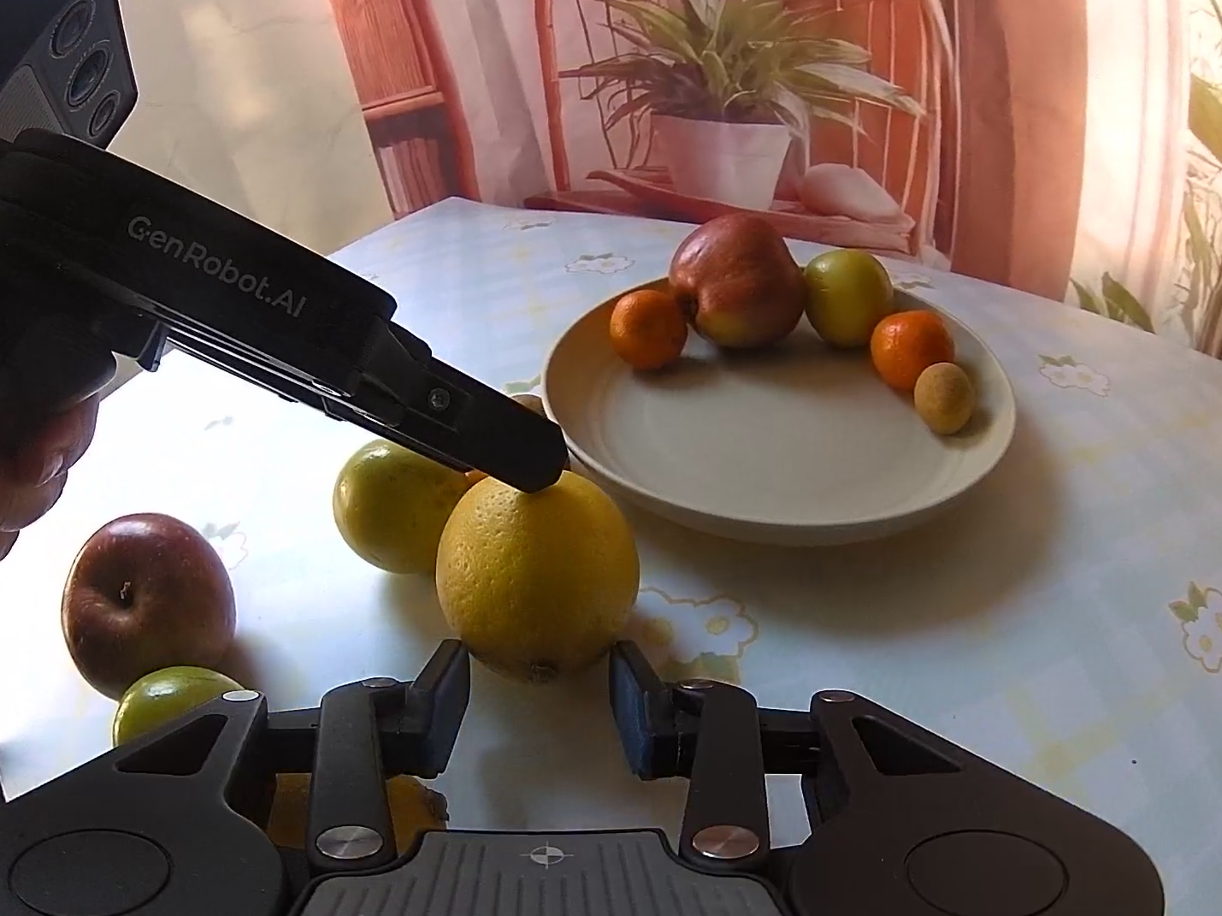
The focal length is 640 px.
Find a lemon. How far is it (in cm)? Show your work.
Pixel: (537, 577)
Endpoints: (436, 585), (639, 569)
Apparent size = √((639 − 436)² + (585 − 569)²) = 204 px
True size ≈ 4.6 cm
Depth = focal length × true size ÷ apparent size = 640 × 4.6 ÷ 204 = 14.4 cm
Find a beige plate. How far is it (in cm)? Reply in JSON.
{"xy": [789, 442], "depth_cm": 23.6}
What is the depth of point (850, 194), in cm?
45.0
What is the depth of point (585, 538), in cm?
13.7
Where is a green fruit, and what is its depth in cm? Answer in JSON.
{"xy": [851, 295], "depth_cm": 25.3}
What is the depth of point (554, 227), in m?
0.495
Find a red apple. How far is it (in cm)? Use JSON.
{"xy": [148, 600], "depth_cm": 16.8}
